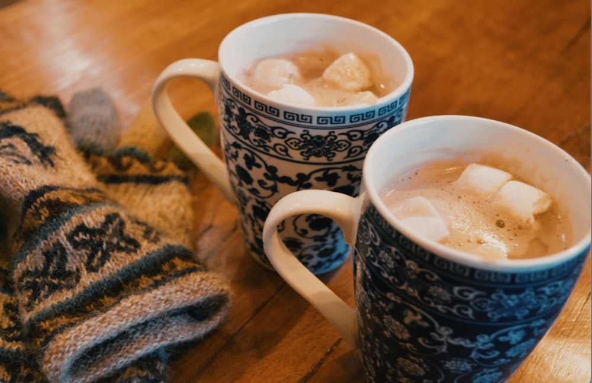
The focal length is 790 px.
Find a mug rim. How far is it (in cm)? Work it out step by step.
Pixel: (319, 109)
Opposite edges: (218, 49), (413, 76)
Size in the image = sqrt((413 - 218)^2 + (76 - 49)^2) = 197 px
True size: about 8.7 cm
Depth = focal length * true size / size in the image = 790 * 8.7 / 197 = 34.9 cm
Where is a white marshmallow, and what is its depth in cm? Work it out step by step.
Pixel: (522, 200)
Opposite edges: (495, 196), (549, 206)
Size in the image = sqrt((549 - 495)^2 + (206 - 196)^2) = 55 px
True size: about 2.2 cm
Depth = focal length * true size / size in the image = 790 * 2.2 / 55 = 31.6 cm
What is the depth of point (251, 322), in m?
0.36
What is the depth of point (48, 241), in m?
0.35
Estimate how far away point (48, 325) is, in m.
0.33
